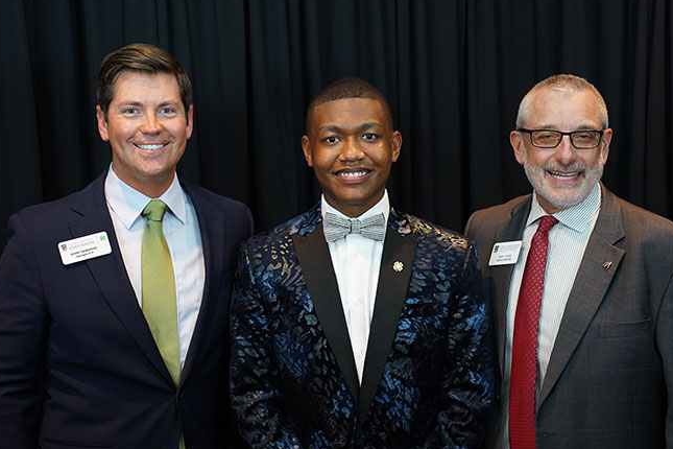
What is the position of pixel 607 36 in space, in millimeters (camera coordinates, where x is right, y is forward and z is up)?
(1318, 3324, 915)

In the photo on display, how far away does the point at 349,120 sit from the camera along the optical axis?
2.19 m

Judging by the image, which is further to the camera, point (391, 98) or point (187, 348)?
point (391, 98)

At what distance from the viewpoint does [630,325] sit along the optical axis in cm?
218

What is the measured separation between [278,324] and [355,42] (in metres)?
1.57

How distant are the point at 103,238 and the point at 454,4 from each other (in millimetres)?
1991

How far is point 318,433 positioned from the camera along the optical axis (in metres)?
2.12

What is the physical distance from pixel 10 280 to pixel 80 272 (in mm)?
212

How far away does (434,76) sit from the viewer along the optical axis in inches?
130

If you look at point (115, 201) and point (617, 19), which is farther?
point (617, 19)

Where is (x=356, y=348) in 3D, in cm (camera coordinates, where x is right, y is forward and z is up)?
(6, 214, -39)

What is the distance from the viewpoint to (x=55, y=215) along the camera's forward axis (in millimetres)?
2275

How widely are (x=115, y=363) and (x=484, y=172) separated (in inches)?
77.3

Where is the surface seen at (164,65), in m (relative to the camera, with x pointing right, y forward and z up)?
(-0.59, 2.35, 0.54)

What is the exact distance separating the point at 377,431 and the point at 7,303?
1.22 m

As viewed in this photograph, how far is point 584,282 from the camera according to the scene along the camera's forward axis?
2252 mm

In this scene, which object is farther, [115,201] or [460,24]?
[460,24]

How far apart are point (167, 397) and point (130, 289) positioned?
37cm

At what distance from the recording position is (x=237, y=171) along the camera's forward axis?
10.1 feet

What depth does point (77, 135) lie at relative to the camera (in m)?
2.88

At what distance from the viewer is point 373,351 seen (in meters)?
2.09
